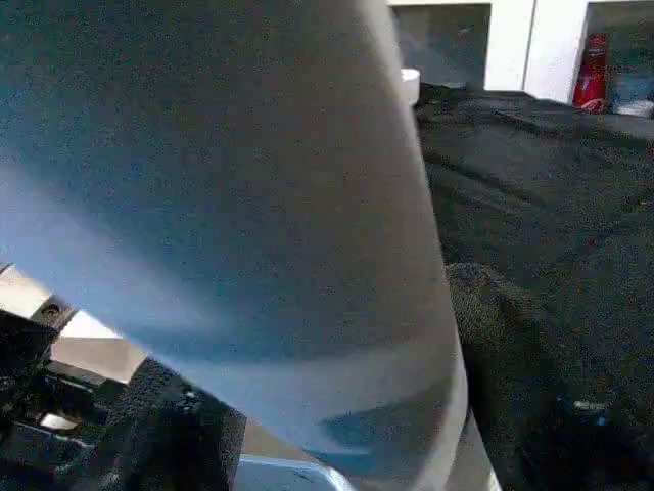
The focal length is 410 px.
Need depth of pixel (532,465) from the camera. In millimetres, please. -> The camera is 62 mm from pixel (532,465).
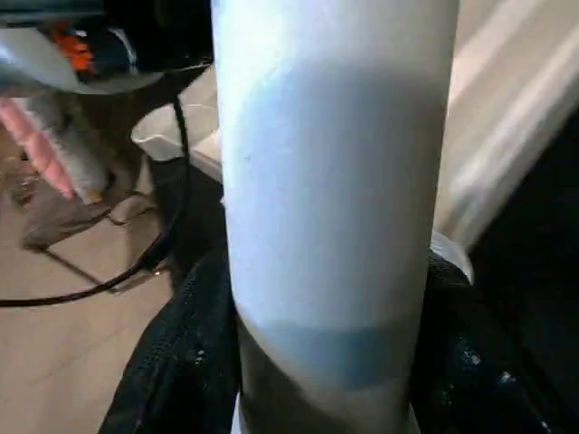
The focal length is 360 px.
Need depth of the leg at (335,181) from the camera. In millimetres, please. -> The camera is 56 mm from the leg at (335,181).
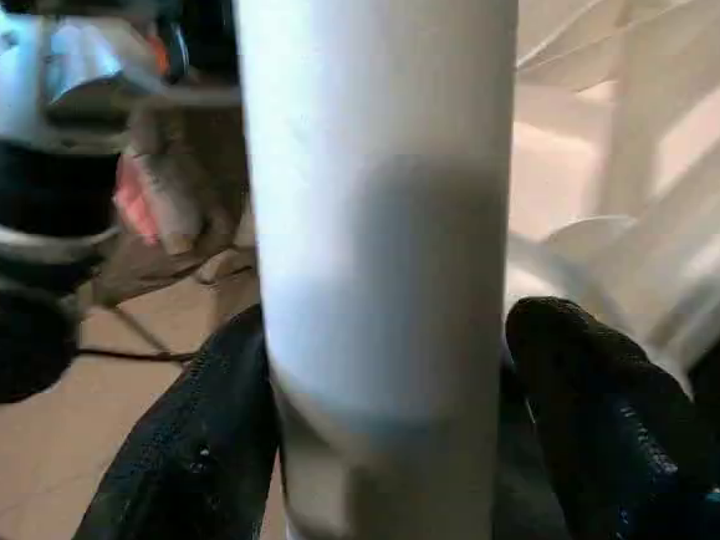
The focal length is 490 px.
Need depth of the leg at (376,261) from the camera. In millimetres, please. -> The camera is 61 mm from the leg at (376,261).
